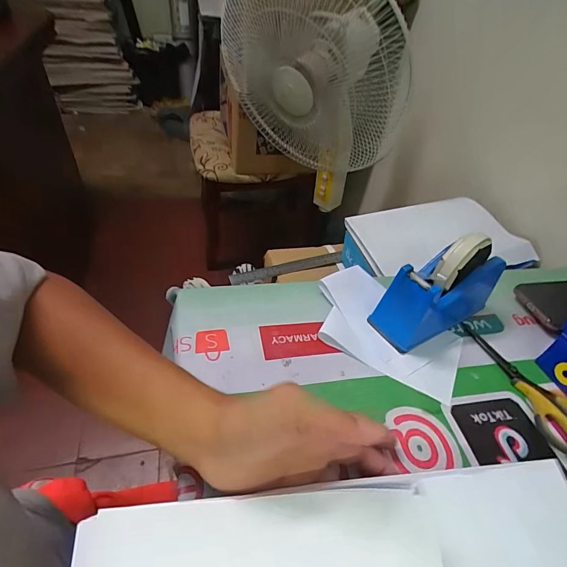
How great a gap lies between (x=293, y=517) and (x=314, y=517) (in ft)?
0.046

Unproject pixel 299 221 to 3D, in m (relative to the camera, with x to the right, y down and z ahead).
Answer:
(0.055, -0.212, 1.249)

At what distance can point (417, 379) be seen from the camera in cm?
37.3

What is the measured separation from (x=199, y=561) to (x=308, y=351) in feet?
0.664

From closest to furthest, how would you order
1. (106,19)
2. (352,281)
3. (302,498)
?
(302,498) → (352,281) → (106,19)

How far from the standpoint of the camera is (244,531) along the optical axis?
23.5 centimetres

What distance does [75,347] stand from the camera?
0.288 meters

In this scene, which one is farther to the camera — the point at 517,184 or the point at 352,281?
the point at 517,184

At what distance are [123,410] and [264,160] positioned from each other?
0.967 meters

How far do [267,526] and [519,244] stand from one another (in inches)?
24.48

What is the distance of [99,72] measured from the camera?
1.920 m

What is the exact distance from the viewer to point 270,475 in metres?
0.259

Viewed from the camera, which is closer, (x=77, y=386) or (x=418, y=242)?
(x=77, y=386)

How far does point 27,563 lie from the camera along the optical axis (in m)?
0.242

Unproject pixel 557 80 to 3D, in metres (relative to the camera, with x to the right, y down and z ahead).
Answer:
(0.615, -0.455, 0.820)

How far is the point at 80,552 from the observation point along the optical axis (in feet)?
0.726

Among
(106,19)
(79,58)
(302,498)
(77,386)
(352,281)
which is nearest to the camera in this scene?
(302,498)

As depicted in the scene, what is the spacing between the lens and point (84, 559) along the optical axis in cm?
22.0

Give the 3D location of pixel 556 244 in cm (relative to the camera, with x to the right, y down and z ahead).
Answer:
(78.9, -11.2, 105.6)

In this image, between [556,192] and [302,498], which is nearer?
[302,498]

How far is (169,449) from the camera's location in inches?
10.09

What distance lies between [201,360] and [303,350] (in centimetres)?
10.4

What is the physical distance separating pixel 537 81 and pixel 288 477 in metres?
0.986
